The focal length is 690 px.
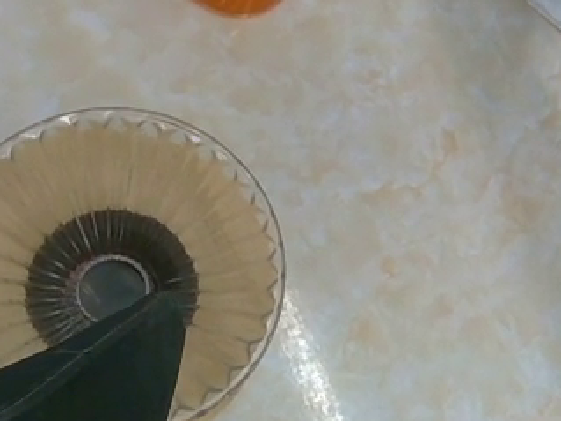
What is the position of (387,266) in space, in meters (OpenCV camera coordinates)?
(0.073, 0.038, 0.464)

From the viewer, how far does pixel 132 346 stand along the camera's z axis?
0.413 feet

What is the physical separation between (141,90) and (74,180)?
0.182 metres

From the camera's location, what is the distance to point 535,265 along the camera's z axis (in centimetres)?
50.8

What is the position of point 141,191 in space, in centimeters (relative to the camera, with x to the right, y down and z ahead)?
(-5.2, -0.7, 27.2)

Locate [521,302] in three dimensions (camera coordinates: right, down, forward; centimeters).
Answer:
(18.0, 6.8, 49.5)

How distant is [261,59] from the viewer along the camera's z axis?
46.9 centimetres

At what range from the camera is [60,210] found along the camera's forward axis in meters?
0.261

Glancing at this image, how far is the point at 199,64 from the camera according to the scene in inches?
17.82

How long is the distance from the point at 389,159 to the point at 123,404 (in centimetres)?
38.5

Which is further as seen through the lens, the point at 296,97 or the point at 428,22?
the point at 428,22

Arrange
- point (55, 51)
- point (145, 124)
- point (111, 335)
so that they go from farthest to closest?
point (55, 51), point (145, 124), point (111, 335)

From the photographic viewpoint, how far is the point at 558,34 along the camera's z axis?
0.574 meters

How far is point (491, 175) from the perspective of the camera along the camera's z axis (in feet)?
1.684

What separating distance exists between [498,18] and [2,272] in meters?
0.447

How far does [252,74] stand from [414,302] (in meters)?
0.188

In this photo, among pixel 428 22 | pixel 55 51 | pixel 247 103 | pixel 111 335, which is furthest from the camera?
pixel 428 22

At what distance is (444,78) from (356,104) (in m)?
0.083

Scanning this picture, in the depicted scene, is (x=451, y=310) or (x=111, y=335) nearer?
(x=111, y=335)

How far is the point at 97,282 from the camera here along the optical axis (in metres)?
0.262

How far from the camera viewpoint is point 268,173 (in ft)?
1.481

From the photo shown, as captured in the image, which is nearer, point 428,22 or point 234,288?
point 234,288
